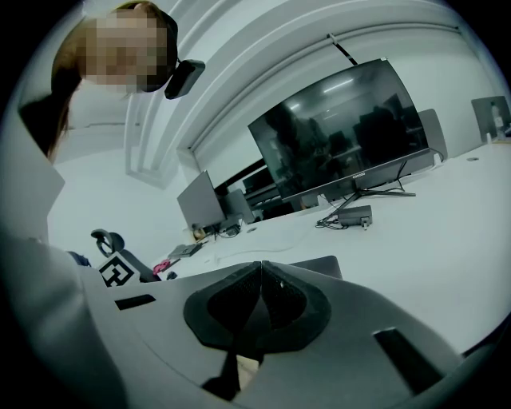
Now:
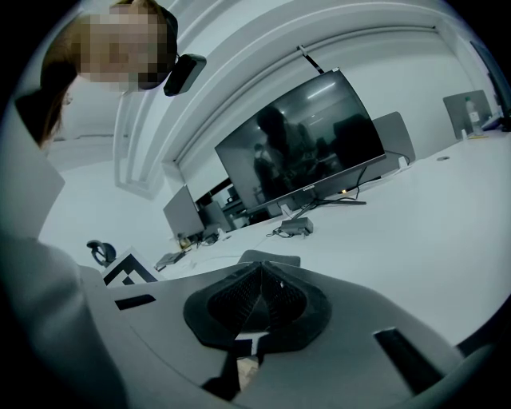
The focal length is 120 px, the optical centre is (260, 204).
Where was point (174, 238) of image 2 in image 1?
[188, 229]
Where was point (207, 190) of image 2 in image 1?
[225, 179]
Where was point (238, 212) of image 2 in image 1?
[257, 203]
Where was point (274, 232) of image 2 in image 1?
[319, 224]
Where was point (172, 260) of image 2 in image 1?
[187, 252]
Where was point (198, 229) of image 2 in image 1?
[216, 220]
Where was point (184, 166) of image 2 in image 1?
[200, 154]
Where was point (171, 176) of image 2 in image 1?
[186, 163]
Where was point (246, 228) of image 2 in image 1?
[272, 220]
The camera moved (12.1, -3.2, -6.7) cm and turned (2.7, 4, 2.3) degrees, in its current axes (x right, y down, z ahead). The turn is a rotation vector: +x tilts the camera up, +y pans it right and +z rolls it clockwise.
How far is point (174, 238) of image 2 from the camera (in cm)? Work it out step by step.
In image 1: (188, 229)
Lens distortion: too large to triangulate
Estimated depth: about 99.3 cm
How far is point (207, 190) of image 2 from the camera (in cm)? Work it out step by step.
In image 1: (225, 179)
Lens distortion: small
Without the rotation = (225, 179) rotated by (-2.7, -4, -2.3) degrees = (215, 186)
Disparity in x = 215 - 207 = 8 px, too small to triangulate
Estimated depth: about 122.0 cm
